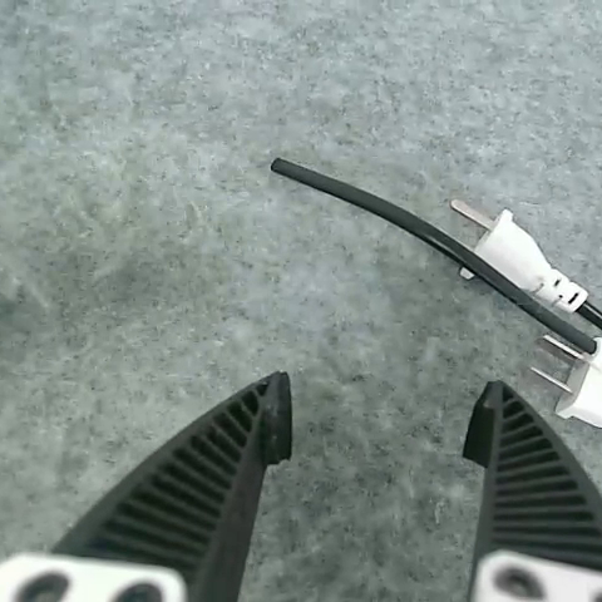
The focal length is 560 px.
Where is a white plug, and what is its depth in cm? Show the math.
Position in the image: (507, 247)
Edges: (465, 203), (568, 311)
Apparent size = sqrt((568 - 465)**2 + (311 - 203)**2) = 149 px
True size ~ 5.2 cm
Depth = focal length * true size / apparent size = 560 * 5.2 / 149 = 19.5 cm
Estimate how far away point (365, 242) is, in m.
0.193
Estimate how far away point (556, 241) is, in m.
0.206
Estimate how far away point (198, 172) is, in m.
0.195
